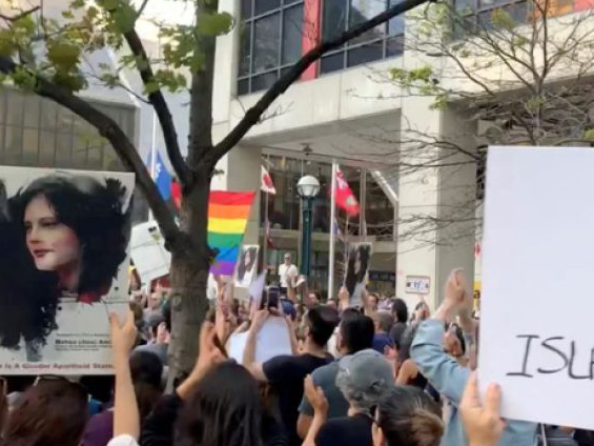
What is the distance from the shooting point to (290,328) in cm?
598

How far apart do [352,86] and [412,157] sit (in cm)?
503

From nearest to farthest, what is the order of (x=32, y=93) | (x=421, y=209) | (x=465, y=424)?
1. (x=465, y=424)
2. (x=32, y=93)
3. (x=421, y=209)

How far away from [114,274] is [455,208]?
1245 centimetres

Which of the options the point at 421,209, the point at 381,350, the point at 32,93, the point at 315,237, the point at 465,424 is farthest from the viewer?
the point at 315,237

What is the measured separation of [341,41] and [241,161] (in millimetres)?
18245

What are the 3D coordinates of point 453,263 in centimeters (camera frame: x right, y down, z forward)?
(322, 83, 1753)

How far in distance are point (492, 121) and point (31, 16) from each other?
10199mm

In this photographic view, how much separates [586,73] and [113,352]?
433 inches

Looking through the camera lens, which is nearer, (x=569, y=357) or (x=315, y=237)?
(x=569, y=357)

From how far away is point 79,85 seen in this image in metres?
5.03

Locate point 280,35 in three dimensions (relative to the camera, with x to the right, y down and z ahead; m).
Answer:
(-0.43, -4.73, 21.24)

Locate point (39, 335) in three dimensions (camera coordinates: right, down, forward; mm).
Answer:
(-1083, 471, 3500)

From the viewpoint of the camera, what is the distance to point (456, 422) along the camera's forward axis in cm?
412

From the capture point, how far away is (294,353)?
19.8ft

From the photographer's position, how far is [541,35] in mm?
13032

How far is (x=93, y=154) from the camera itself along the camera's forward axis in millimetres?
37944

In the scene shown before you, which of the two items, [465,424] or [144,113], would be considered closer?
[465,424]

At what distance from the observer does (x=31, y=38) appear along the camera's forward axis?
17.7 ft

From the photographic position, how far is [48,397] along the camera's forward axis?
8.47 feet

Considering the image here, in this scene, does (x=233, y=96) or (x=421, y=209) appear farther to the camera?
(x=233, y=96)

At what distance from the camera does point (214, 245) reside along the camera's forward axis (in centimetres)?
1042

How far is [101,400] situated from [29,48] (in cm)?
220
